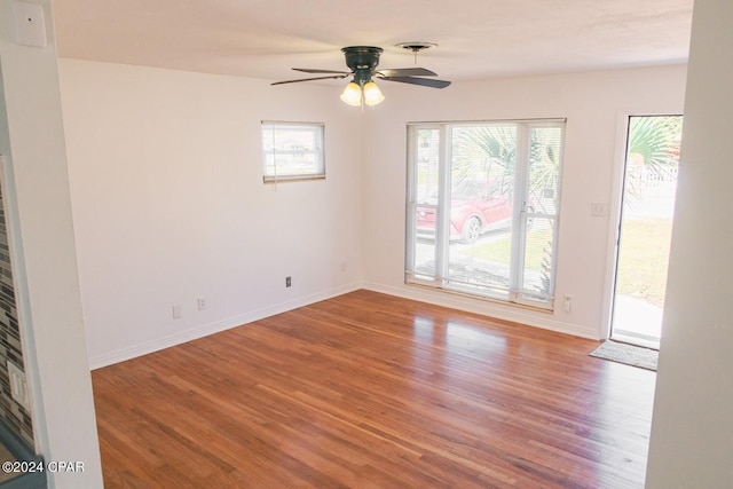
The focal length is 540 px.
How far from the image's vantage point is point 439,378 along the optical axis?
4.24 metres

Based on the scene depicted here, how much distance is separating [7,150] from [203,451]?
2.33 m

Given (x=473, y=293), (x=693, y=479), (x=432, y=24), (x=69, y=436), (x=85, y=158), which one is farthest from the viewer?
(x=473, y=293)

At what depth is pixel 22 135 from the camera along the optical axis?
1.44 metres

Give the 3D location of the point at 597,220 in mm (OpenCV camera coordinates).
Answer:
(2138, -223, 4965)

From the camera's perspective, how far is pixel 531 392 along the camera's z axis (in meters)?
4.00

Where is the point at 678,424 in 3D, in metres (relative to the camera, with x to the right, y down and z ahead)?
(0.67, 0.39, 1.16)

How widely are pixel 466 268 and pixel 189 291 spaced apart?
9.72 ft

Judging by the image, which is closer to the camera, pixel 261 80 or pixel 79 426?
pixel 79 426

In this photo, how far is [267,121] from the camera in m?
5.43

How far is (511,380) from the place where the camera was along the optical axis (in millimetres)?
4207

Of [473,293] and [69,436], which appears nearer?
[69,436]

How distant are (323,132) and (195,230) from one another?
1.94m

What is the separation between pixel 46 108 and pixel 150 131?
325cm

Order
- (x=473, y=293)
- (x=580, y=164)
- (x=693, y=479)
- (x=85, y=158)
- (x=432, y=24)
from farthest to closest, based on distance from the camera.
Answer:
(x=473, y=293)
(x=580, y=164)
(x=85, y=158)
(x=432, y=24)
(x=693, y=479)

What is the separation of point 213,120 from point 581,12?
3.44 metres

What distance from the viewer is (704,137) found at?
1.05 metres

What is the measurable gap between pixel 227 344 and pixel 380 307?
1.85 m

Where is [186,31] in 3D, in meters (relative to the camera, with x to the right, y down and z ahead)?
(-1.02, -1.20, 3.02)

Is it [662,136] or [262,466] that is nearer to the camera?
[262,466]

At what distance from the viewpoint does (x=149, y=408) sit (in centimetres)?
377

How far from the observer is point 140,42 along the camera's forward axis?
3.38m

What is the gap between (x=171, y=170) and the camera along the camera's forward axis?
4.71 m
